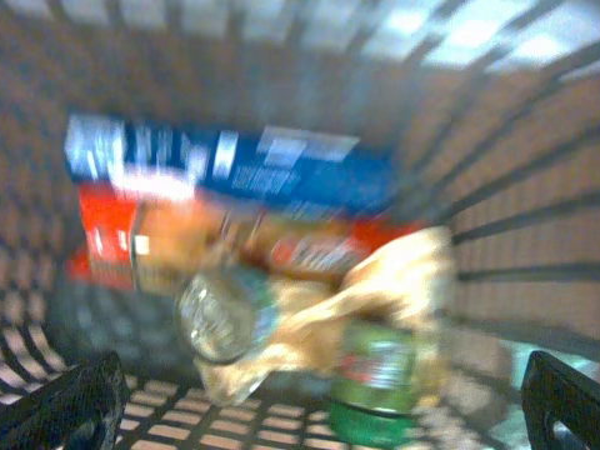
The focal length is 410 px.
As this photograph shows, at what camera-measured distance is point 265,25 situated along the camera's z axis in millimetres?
239

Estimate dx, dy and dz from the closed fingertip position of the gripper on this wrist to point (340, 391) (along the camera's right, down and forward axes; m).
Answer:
(0.023, 0.086, 0.198)

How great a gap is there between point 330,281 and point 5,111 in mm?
280

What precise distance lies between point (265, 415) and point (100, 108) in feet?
0.967

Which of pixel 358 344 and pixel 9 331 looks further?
pixel 9 331

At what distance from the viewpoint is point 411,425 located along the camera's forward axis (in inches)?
11.47

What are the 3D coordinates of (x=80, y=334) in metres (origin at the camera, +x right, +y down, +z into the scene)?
(-0.205, 0.103, 0.393)

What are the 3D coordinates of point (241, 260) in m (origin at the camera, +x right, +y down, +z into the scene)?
(-0.049, 0.031, 0.354)

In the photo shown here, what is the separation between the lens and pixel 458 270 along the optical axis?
0.329 metres

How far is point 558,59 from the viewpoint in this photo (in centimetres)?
19.6

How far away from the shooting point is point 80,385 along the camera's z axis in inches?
3.20

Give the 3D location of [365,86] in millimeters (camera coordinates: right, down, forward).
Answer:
(46, -96, 279)

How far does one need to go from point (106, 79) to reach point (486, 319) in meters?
0.338

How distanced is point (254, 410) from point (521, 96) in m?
0.307

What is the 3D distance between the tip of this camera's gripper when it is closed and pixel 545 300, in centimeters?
17.9

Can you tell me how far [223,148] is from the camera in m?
0.344

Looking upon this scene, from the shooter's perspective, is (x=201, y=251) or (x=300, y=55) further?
(x=201, y=251)

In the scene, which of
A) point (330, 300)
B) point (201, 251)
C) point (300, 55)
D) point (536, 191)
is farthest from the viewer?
point (201, 251)

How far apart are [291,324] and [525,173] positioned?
20.7 centimetres

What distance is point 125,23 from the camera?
10.25 inches

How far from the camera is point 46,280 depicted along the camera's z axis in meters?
0.380

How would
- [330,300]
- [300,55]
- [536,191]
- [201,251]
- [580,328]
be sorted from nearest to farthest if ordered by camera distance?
[580,328] < [536,191] < [300,55] < [330,300] < [201,251]

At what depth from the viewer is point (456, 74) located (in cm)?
24.4

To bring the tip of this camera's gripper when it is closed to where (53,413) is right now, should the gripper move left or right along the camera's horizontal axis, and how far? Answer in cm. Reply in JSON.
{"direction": "left", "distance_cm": 4.9}

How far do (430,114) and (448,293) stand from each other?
15.1cm

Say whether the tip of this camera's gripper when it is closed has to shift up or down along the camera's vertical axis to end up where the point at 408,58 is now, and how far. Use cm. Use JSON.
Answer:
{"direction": "up", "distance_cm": 13.6}

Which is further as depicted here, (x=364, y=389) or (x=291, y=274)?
(x=291, y=274)
